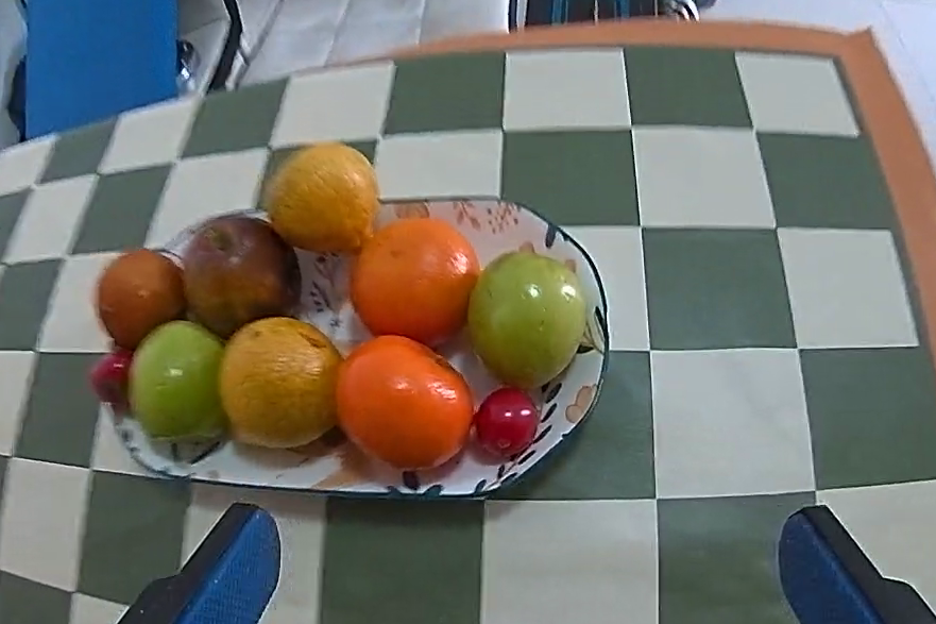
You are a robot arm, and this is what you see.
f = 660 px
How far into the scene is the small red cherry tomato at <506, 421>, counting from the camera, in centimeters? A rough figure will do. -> about 28 centimeters
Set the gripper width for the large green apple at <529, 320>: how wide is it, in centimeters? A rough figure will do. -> about 6 centimeters
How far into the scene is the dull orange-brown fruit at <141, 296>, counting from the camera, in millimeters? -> about 299 millimeters
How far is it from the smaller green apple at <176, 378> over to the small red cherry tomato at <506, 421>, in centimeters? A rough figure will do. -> about 16 centimeters
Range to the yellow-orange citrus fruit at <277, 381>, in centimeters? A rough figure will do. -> about 27 centimeters
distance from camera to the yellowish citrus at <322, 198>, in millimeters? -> about 301 millimeters
